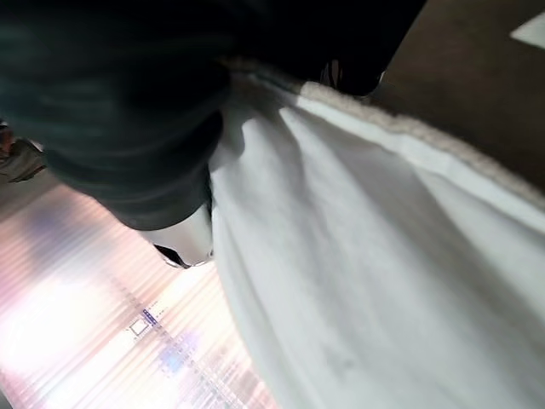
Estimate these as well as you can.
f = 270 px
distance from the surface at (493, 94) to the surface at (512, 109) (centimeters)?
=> roughly 1.4 centimeters
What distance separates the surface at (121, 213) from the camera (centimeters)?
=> roughly 8.6 centimeters
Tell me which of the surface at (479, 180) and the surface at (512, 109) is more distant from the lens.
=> the surface at (512, 109)
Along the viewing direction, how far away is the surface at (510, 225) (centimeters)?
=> roughly 6.6 centimeters
